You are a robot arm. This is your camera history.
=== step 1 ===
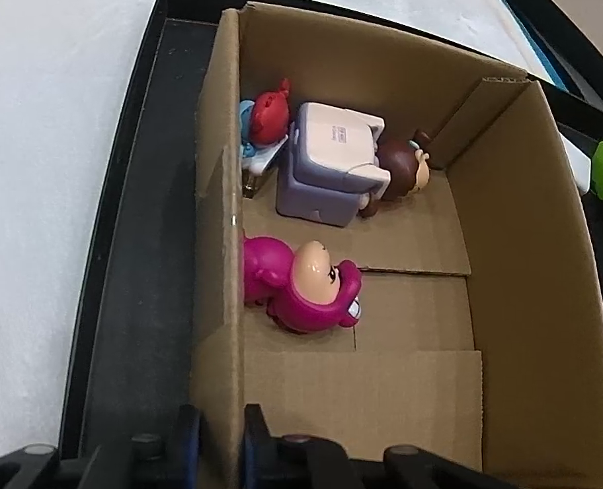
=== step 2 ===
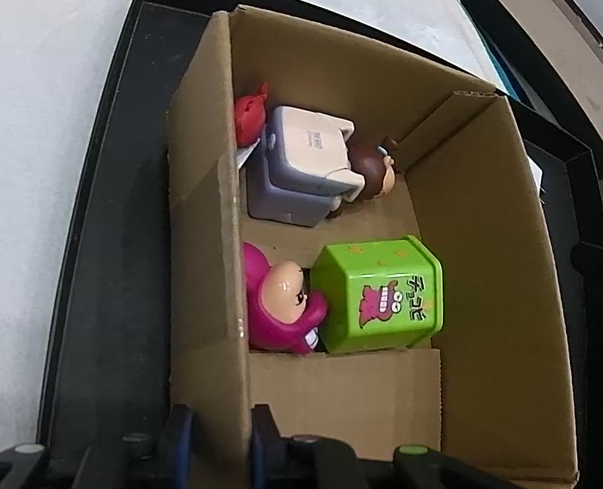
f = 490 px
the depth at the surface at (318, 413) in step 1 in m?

0.216

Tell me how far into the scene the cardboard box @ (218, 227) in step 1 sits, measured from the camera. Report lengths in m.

0.152

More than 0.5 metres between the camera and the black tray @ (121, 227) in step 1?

No.

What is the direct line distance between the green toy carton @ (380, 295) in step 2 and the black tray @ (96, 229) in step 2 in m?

0.137

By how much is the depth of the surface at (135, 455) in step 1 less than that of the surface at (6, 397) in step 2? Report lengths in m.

0.085

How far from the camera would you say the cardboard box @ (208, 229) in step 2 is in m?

0.153

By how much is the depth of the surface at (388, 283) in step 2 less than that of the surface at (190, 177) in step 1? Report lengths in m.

0.038

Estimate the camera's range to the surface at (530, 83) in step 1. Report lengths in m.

0.215

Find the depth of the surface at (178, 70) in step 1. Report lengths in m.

0.281

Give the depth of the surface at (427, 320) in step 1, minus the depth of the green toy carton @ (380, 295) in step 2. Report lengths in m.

0.037

